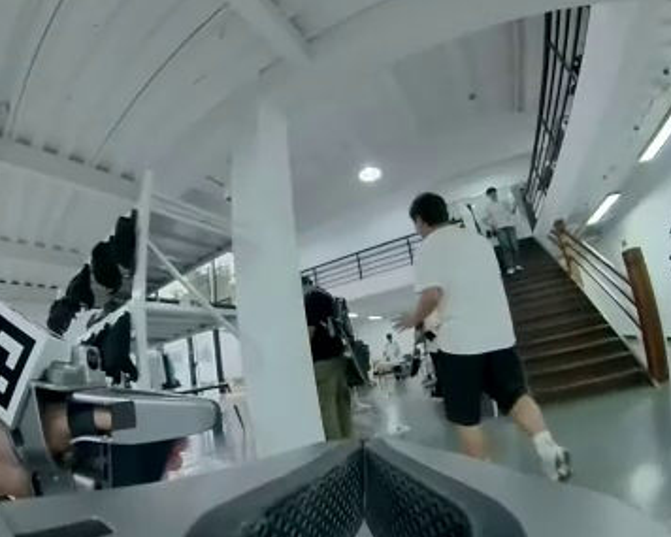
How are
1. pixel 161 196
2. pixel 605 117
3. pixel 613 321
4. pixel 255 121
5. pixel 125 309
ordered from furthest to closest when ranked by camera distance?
pixel 613 321, pixel 605 117, pixel 255 121, pixel 161 196, pixel 125 309

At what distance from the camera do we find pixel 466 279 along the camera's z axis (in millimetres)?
1269

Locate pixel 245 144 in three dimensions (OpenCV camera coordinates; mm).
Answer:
(-502, -690, 1527)

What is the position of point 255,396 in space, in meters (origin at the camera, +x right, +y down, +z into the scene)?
(-0.361, 0.552, 1.166)

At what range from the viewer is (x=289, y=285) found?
1.368 m

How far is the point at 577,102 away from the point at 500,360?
2695 mm

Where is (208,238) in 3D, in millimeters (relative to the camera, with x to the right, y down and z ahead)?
(-690, -169, 1515)

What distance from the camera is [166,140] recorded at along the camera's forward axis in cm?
201.2

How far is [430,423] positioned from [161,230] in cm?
273.7

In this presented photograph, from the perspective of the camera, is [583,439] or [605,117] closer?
[583,439]

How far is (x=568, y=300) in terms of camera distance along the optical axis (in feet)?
9.963

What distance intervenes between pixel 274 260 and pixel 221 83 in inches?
51.10

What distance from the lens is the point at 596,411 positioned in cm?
147.8

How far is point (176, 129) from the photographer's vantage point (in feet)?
6.341

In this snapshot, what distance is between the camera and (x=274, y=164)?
1525 mm

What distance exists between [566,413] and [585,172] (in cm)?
284.9

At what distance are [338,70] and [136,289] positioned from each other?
4.839ft

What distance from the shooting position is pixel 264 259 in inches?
50.58

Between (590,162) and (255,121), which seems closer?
(255,121)

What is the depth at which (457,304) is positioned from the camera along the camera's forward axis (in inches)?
49.54

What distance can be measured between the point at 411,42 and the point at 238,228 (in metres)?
1.321

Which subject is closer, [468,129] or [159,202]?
[159,202]

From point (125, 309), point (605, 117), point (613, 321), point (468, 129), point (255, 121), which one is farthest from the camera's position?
point (468, 129)
